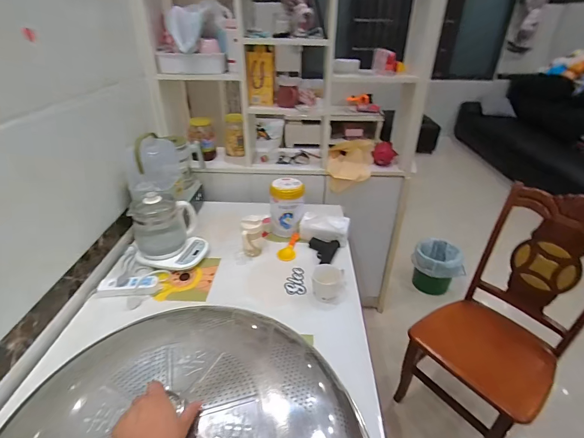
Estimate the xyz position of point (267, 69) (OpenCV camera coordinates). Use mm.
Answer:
(-104, -635, 1373)

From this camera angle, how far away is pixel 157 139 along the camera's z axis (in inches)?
45.29

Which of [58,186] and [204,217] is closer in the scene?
[58,186]

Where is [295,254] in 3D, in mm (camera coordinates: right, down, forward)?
(13, 122, 1121)

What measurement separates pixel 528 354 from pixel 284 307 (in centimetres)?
101.1

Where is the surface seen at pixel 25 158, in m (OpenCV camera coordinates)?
(-0.568, -0.129, 0.691)

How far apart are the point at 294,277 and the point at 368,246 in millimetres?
946

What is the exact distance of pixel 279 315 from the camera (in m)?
0.920

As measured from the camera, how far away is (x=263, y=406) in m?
0.521

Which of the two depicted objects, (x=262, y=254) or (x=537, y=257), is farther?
(x=537, y=257)

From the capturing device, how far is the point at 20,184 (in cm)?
69.8

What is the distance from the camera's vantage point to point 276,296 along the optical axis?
969 mm

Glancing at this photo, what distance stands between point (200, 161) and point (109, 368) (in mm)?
960

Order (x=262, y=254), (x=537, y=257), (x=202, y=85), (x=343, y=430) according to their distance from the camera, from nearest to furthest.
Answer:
(x=343, y=430) → (x=262, y=254) → (x=537, y=257) → (x=202, y=85)

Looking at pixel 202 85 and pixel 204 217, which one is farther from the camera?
pixel 202 85

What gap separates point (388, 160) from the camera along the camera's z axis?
1522 millimetres

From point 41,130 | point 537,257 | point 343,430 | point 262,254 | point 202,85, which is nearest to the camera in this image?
point 343,430

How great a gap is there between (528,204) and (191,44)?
141.3cm

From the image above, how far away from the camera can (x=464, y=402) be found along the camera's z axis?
1.363 m

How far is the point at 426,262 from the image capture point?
203.7 centimetres

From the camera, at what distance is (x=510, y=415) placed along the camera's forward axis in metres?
1.039

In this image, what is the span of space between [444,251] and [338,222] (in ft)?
4.285

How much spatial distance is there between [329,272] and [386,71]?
0.876 meters
